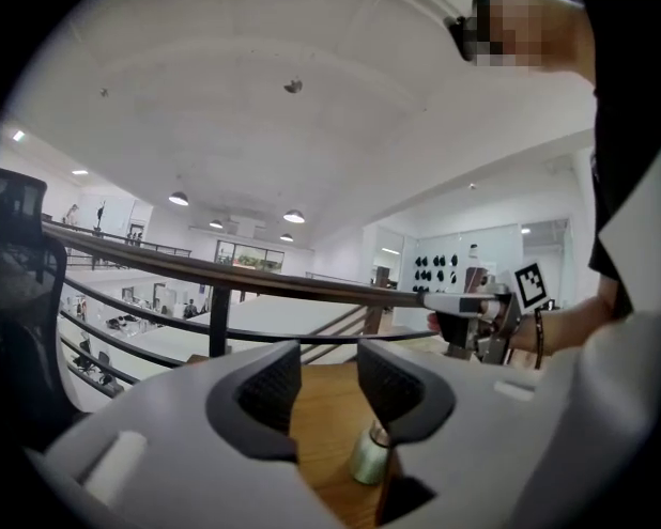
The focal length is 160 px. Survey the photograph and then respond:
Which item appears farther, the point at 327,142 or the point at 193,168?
the point at 193,168

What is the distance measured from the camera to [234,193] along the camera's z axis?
4.463 m

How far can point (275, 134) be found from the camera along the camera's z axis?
244.4 cm

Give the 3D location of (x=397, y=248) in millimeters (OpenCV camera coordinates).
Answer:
(1788, -430, 4097)

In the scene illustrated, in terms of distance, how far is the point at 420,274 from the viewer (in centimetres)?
386.0

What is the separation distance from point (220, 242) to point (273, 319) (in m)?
5.228

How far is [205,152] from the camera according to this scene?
2.662 meters

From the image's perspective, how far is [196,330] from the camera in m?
0.445

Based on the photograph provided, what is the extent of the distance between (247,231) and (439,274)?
6.215m

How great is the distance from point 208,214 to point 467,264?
8375mm

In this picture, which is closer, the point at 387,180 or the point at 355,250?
the point at 387,180

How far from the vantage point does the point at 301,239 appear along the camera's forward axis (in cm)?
617.0

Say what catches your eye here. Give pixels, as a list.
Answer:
- travel cup (370, 454)

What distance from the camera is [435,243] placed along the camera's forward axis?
354.8 cm

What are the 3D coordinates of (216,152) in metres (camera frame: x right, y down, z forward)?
(-2.572, -2.537, 2.726)

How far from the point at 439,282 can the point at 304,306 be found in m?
3.108

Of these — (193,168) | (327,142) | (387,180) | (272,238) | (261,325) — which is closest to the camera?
(261,325)

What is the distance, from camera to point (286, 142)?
8.746 ft
